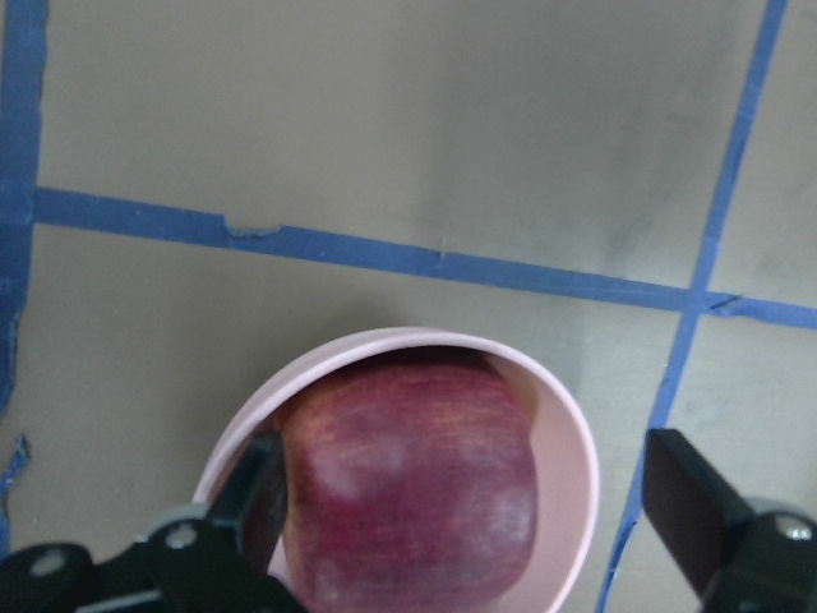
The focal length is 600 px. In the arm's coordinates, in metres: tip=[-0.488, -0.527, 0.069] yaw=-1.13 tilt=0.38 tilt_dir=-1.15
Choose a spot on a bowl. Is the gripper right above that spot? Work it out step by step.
Bowl: at (563, 446)
Where the gripper would land: (461, 448)
Error right in the image ≈ 0.045 m
Error up in the image ≈ -0.017 m
Image right, in the arm's axes = (cos(yaw), sin(yaw)) = (cos(-1.13), sin(-1.13)) = (0.427, -0.904)
Image up, in the arm's axes = (-sin(yaw), cos(yaw)) = (0.904, 0.427)
Move = error right × image right + error up × image up = 0.045 × (0.427, -0.904) + (-0.017) × (0.904, 0.427) = (0.004, -0.048) m
New position = tip + move = (-0.488, -0.527) + (0.004, -0.048) = (-0.484, -0.575) m
Length of the move = √(0.004² + (-0.048)²) = 0.048 m
Lined up (within 0.02 m)? 0.048 ≥ 0.02, so no
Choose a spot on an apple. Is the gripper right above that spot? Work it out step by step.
Apple: at (410, 456)
Where the gripper would land: (461, 448)
Error right in the image ≈ -0.016 m
Error up in the image ≈ 0.003 m
Image right, in the arm's axes = (cos(yaw), sin(yaw)) = (cos(-1.13), sin(-1.13)) = (0.427, -0.904)
Image up, in the arm's axes = (-sin(yaw), cos(yaw)) = (0.904, 0.427)
Move = error right × image right + error up × image up = -0.016 × (0.427, -0.904) + 0.003 × (0.904, 0.427) = (-0.004, 0.016) m
New position = tip + move = (-0.488, -0.527) + (-0.004, 0.016) = (-0.492, -0.511) m
Length of the move = √((-0.004)² + 0.016²) = 0.016 m
Lined up (within 0.02 m)? 0.016 < 0.02, so yes
